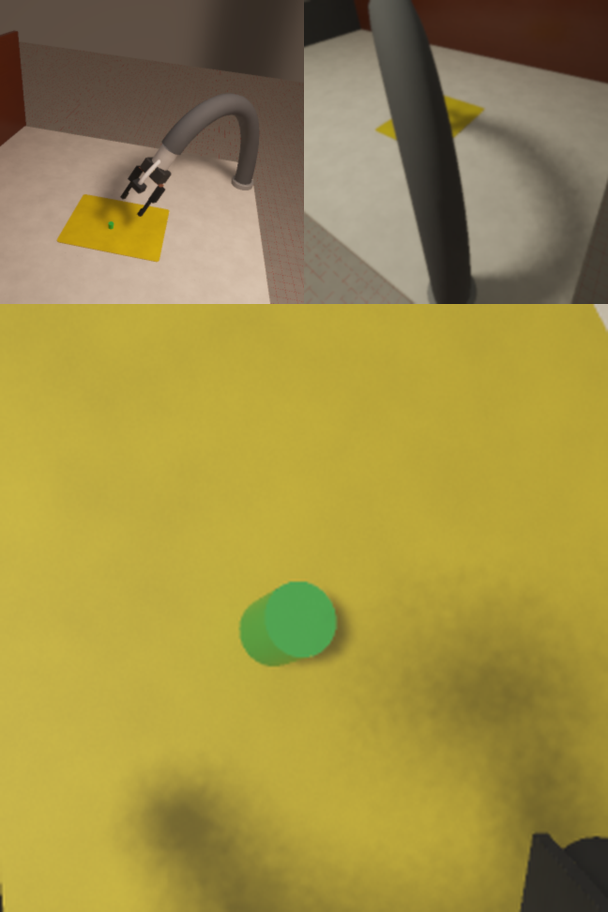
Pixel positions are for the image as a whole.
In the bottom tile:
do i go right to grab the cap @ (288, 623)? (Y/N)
Y
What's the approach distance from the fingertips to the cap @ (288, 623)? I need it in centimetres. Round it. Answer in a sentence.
The fingertips would come level with the cap @ (288, 623) after a forward move of 9 cm.
